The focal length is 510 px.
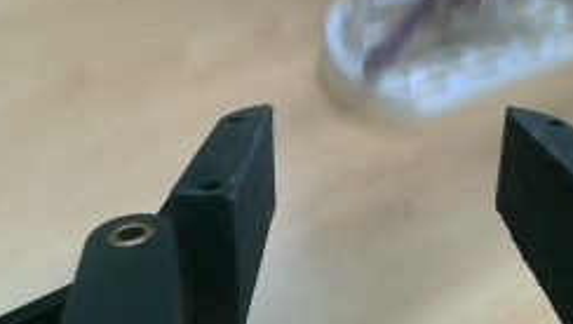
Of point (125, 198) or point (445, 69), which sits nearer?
point (125, 198)

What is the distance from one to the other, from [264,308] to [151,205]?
5.4 cm

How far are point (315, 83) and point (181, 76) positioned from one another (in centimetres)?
5.8

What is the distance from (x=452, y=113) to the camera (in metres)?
0.22

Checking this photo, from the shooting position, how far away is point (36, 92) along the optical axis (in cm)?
21.4

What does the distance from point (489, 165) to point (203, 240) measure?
0.16m

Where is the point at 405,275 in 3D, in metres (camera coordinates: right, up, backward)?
(0.041, -0.039, -0.176)

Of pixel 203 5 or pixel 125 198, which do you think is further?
pixel 203 5

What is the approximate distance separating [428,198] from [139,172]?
0.358 feet

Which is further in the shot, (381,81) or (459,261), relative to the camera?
(381,81)

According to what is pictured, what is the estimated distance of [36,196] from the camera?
18.6 centimetres

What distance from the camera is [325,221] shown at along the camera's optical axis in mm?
187

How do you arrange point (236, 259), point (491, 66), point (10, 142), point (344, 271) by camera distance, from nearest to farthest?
point (236, 259) < point (344, 271) < point (10, 142) < point (491, 66)

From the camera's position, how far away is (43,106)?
0.21m

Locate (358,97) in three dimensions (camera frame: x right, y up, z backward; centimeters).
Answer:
(3.1, 2.7, -21.3)

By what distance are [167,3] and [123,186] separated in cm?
10.8

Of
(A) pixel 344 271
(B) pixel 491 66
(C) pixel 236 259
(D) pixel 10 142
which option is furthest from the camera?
(B) pixel 491 66

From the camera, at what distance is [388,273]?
0.18 metres

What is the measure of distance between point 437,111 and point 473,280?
3.05 inches

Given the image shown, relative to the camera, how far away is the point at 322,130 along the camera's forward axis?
0.696 ft

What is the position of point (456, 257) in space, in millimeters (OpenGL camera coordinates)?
(61, -34, -181)

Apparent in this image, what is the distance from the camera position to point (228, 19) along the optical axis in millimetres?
250

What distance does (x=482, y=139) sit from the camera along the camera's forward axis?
0.704ft
